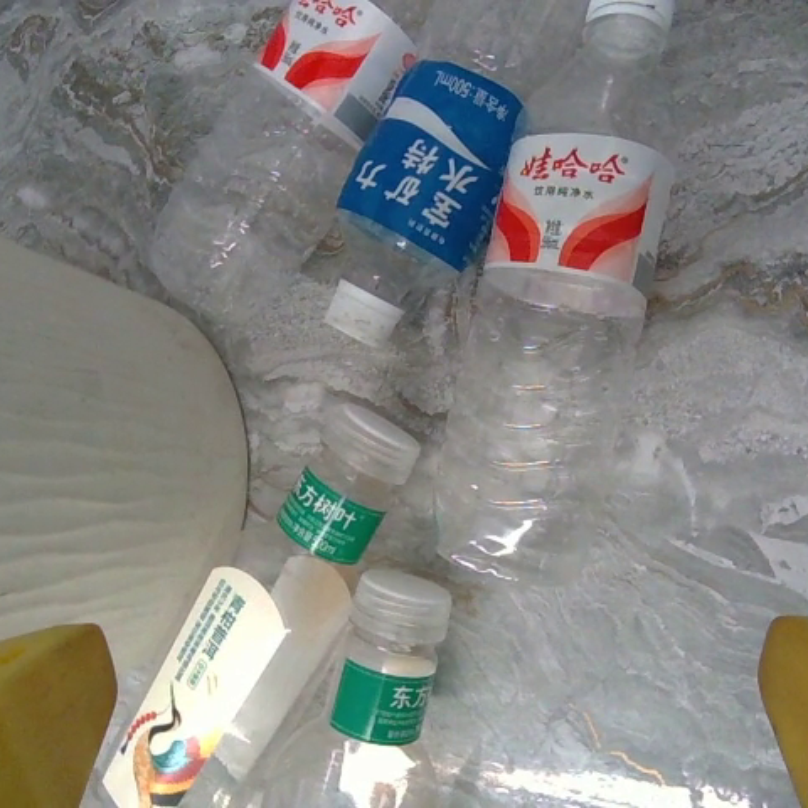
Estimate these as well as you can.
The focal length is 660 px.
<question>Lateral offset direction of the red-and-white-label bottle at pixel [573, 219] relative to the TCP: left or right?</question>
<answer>From what I can see, right.</answer>
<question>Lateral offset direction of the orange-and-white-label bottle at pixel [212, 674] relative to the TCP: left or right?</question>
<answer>From what I can see, left.</answer>
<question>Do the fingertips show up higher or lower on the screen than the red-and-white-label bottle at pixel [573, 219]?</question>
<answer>The fingertips are lower in the photo.</answer>
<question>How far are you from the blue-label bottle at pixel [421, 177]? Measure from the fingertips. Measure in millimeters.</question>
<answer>I'd put it at 202 mm.</answer>
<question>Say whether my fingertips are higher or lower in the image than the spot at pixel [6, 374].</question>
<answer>In the image, the fingertips appear lower than the spot at pixel [6, 374].</answer>
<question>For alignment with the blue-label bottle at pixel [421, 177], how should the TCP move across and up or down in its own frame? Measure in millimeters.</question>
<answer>Go 4 mm left and 43 mm up.</answer>
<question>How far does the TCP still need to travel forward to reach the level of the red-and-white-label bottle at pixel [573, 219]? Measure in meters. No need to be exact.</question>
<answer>Estimated 0.16 m.</answer>
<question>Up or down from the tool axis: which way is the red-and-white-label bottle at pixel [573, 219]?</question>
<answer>You'd move up.</answer>
